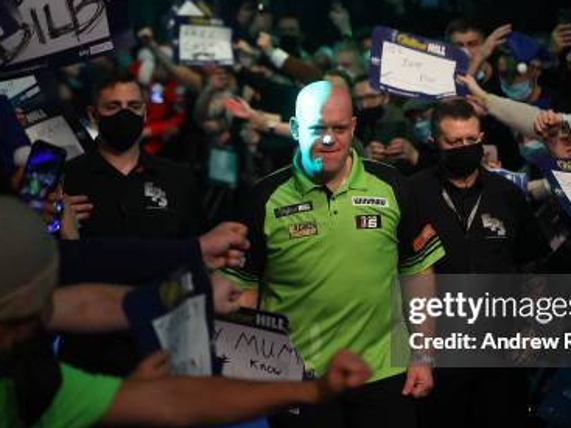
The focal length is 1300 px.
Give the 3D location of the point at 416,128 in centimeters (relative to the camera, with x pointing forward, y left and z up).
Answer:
(851, -86, 56)

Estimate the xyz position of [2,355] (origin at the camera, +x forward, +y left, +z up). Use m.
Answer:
(2.87, 0.62, -0.31)

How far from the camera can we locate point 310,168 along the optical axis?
555 cm

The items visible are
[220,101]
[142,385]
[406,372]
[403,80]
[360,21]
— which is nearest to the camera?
[142,385]

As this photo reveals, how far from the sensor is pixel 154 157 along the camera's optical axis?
6.35m

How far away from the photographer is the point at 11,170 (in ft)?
14.0

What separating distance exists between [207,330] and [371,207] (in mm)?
2345

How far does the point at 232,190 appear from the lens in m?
14.4

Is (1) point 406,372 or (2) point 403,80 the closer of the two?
(1) point 406,372

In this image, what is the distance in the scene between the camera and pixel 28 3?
503cm

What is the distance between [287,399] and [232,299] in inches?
34.2

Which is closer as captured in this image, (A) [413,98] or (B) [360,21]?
(A) [413,98]

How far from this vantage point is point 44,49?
16.4 ft

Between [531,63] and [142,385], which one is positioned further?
[531,63]

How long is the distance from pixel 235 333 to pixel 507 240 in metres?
1.73

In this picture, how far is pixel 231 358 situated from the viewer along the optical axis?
5.27m

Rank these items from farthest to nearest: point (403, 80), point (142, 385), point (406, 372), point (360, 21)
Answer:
point (360, 21) → point (403, 80) → point (406, 372) → point (142, 385)

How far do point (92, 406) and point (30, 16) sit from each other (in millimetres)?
2447

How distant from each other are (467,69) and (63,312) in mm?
5053

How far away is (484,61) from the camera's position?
873cm

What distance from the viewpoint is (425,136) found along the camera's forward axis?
8403mm

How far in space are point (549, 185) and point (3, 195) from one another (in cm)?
398

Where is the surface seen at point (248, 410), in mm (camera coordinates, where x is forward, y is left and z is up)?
(2919, 84, -440)
